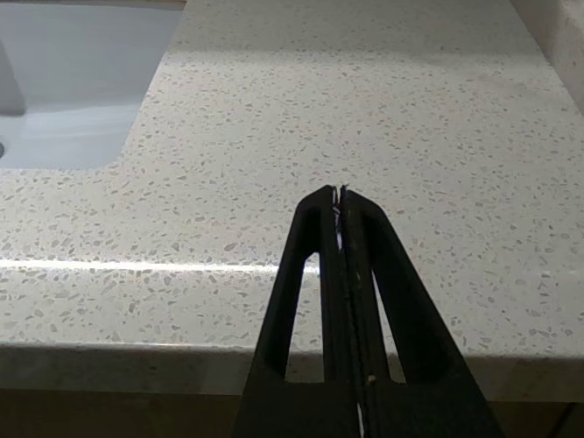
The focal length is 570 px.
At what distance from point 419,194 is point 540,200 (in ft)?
0.20

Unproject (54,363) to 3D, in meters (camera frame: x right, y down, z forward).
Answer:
(-0.100, 0.061, 0.237)

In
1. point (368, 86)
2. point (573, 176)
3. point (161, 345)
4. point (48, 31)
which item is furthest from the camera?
point (48, 31)

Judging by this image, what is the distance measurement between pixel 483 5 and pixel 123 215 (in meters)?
0.35

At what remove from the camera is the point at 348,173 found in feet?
1.02

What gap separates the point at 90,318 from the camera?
23.9 cm

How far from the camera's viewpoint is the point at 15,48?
56.1cm

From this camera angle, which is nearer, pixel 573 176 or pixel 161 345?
pixel 161 345

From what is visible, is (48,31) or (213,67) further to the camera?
(48,31)

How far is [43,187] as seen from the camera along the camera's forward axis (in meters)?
0.30

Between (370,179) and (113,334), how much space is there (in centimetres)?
15.4

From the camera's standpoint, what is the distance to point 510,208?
0.29 metres

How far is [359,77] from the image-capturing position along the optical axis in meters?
0.39

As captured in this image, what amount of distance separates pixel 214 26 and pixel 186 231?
0.795ft

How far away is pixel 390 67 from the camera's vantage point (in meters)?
0.40

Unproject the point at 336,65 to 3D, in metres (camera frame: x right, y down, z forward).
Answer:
(0.032, -0.110, 0.404)

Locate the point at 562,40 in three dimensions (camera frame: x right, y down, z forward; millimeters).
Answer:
(182, -120, 376)

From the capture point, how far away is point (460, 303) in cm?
24.2

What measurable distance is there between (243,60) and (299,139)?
11.1cm

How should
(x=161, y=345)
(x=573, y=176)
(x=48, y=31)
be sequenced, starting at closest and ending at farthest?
1. (x=161, y=345)
2. (x=573, y=176)
3. (x=48, y=31)

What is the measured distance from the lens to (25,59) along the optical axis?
0.57m

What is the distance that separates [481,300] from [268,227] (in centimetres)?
10.5

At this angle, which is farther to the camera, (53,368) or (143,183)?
(143,183)
